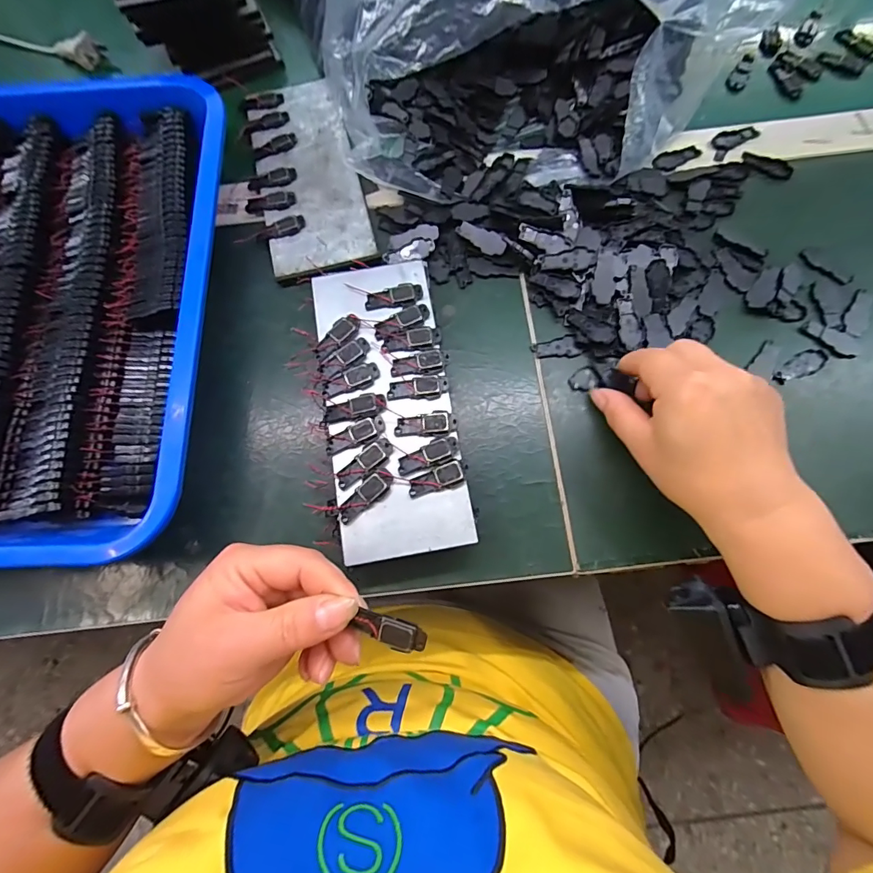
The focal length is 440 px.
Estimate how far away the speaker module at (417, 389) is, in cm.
28.5
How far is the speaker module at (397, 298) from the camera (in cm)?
30.1
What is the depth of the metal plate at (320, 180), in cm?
35.6
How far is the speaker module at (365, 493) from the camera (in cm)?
26.6
